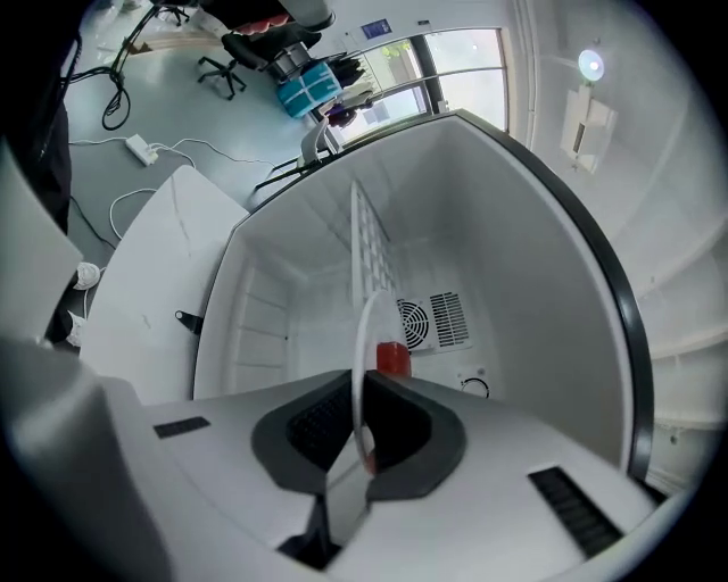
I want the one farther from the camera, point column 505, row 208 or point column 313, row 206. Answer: Point column 313, row 206
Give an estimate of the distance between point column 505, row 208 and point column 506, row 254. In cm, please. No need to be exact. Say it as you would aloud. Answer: Five centimetres
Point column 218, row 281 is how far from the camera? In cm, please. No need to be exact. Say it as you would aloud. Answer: Twenty-five centimetres
